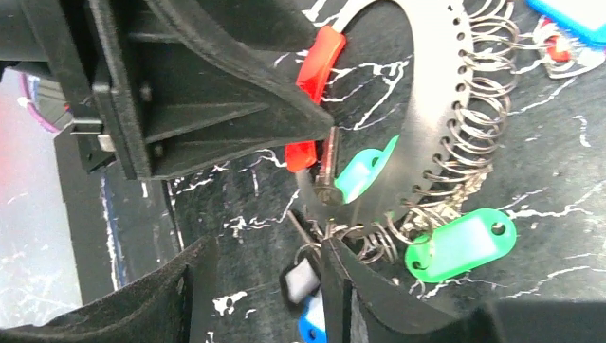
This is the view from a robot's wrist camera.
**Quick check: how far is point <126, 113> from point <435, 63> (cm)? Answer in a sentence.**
A straight line from point <126, 113> to point <435, 63> would be 14.2 cm long.

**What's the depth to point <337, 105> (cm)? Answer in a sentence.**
Along the camera's viewing axis, point <337, 105> is 22.7 cm out.

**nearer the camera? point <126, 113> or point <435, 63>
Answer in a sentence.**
Checking point <126, 113> against point <435, 63>, the one with less depth is point <126, 113>.

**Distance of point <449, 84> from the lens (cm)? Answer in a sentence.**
The range from the camera to point <449, 84> is 19.6 cm.

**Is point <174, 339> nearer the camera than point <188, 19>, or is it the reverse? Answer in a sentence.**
For point <174, 339> versus point <188, 19>, closer to the camera is point <174, 339>.

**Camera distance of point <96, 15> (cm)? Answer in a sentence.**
From the lens, point <96, 15> is about 10.3 cm away.

